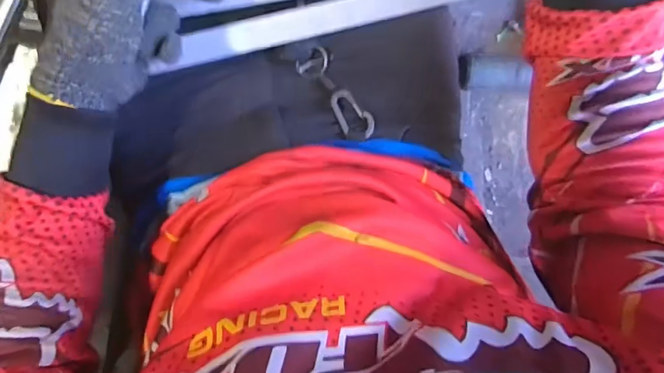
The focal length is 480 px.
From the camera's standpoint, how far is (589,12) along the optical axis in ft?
1.093

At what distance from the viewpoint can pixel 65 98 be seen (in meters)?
0.299

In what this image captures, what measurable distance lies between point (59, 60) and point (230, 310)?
0.641ft

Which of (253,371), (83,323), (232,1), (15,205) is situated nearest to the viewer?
(253,371)

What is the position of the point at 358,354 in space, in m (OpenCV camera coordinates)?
(0.014, 0.096, 0.287)

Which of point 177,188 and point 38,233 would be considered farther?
point 177,188

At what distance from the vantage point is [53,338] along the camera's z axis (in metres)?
0.323

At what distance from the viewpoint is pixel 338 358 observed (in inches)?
11.08

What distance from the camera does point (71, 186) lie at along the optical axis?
1.065 ft

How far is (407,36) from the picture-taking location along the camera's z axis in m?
0.438

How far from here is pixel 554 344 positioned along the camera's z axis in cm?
27.8

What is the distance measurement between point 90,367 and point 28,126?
193mm

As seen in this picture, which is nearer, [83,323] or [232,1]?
[83,323]

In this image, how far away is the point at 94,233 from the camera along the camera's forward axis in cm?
34.7

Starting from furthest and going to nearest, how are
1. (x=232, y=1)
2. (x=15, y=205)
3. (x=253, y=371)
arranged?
1. (x=232, y=1)
2. (x=15, y=205)
3. (x=253, y=371)

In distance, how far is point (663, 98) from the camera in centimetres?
35.3

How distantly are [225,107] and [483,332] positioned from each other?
272 mm

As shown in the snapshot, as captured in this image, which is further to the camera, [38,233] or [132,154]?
[132,154]

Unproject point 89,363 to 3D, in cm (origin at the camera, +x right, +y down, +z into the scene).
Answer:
(-18.9, 13.7, 36.6)

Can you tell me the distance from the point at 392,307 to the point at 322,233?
64 millimetres

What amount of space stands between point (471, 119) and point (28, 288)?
63.4cm

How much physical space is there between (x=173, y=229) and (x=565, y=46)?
330 millimetres

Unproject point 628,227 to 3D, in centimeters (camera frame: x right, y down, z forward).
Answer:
(19.2, 2.6, 34.1)
